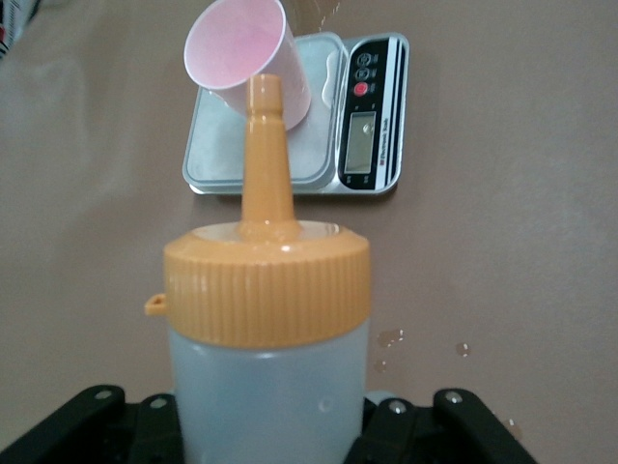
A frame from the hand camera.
1. Tell me the distance between the camera and the spot at (584, 295). Use a full sentence.
The spot at (584, 295) appears at a camera distance of 24.9 cm.
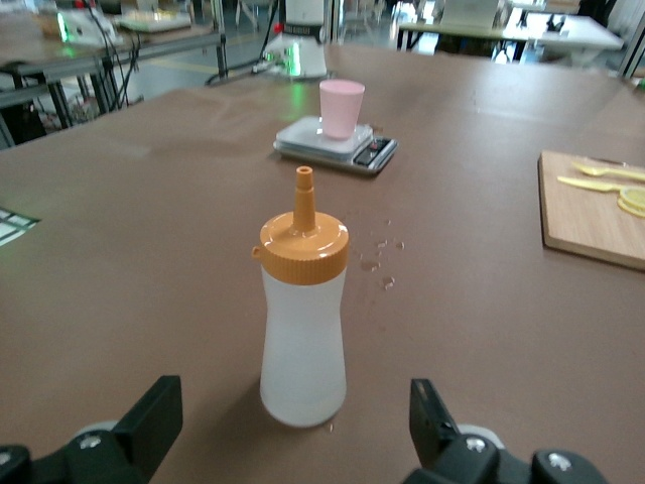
2. Tell me the distance between the camera and the spot at (461, 130). Use a full sentence.
The spot at (461, 130) appears at a camera distance of 87.6 cm.
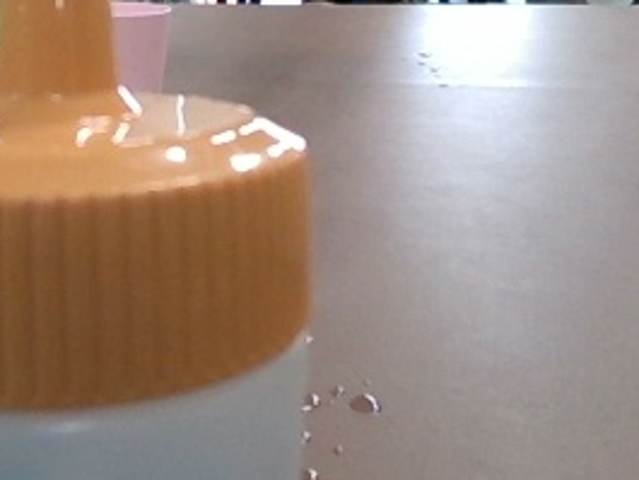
3. Tell me the distance between the camera and the spot at (51, 184). Use a full sentence.
The spot at (51, 184) appears at a camera distance of 7.5 cm.
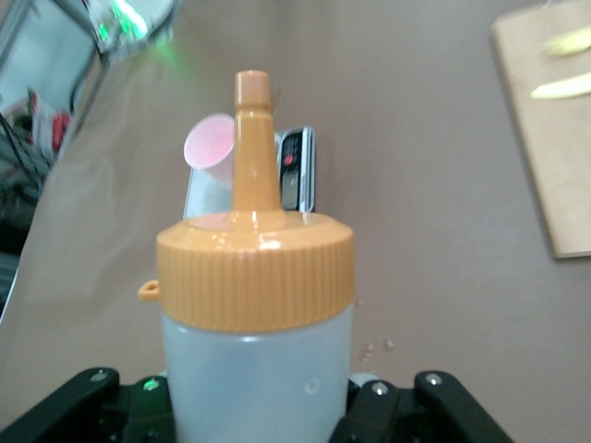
4. Tell me the distance between the camera and the spot at (538, 214). Use a full sentence.
The spot at (538, 214) appears at a camera distance of 38.4 cm.
